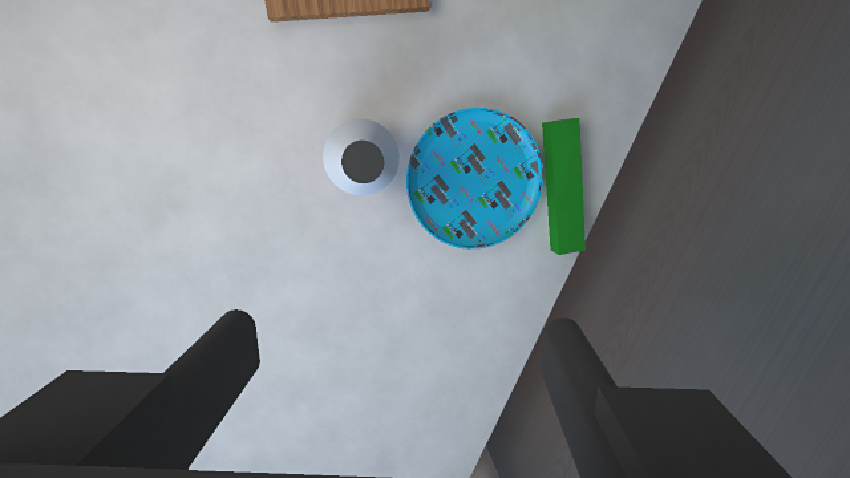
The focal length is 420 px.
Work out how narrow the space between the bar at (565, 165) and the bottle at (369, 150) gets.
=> 179mm
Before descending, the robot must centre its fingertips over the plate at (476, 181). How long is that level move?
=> 124mm
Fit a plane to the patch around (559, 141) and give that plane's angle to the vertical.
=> 89 degrees
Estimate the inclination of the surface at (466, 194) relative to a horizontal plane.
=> 0 degrees
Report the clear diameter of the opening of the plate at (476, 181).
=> 155mm
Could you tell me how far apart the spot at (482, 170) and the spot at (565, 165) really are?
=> 93mm
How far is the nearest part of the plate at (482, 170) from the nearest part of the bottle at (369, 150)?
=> 22mm
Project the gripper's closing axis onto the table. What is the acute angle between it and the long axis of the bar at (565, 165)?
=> 81 degrees
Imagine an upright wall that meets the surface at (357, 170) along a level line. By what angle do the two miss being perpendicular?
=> 0 degrees
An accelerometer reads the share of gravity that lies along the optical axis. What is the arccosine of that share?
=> 17 degrees
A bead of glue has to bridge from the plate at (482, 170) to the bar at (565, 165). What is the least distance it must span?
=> 8mm
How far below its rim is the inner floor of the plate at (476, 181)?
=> 10mm
